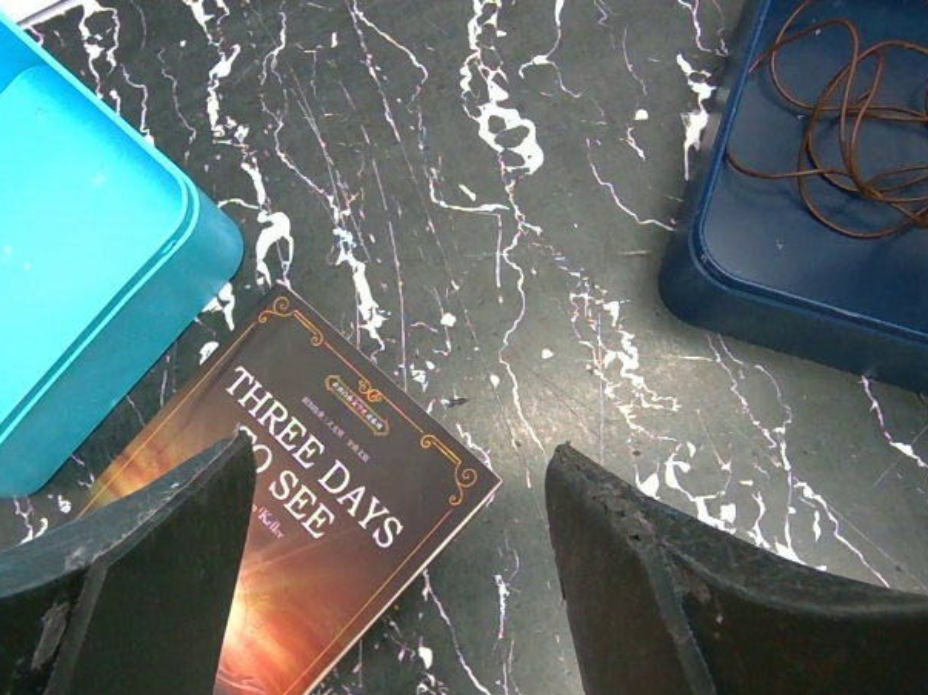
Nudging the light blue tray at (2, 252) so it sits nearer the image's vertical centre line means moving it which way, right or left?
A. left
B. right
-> B
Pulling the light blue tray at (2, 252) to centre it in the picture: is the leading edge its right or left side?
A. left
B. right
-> B
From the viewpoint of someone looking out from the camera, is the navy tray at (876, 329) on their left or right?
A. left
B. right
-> B
